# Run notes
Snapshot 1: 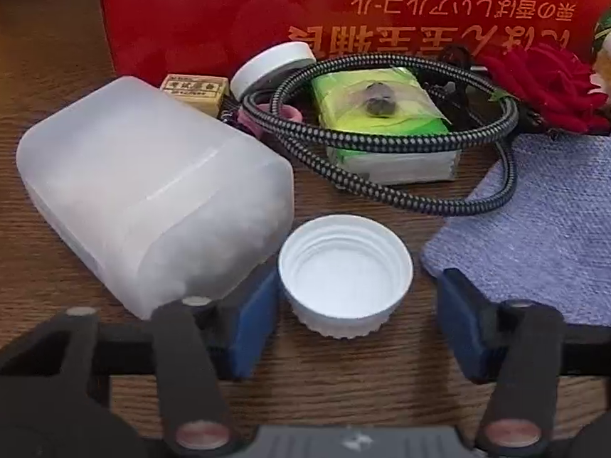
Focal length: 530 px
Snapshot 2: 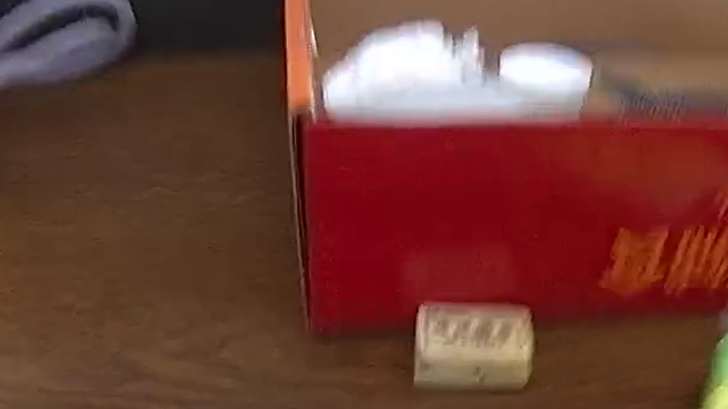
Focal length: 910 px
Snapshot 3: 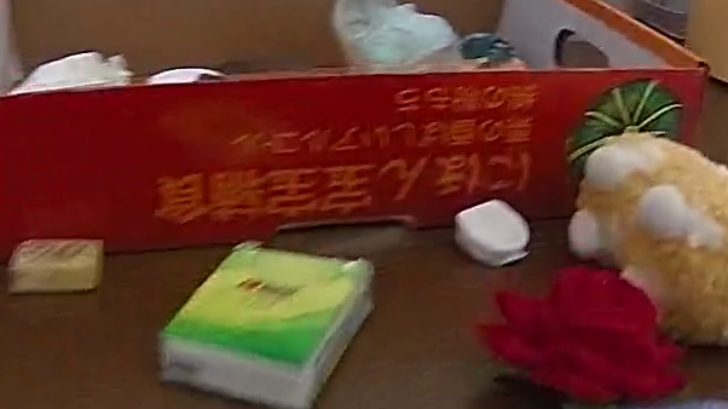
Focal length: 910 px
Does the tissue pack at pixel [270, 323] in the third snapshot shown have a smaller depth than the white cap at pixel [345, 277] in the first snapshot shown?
no
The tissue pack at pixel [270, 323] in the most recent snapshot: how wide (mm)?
around 55 mm
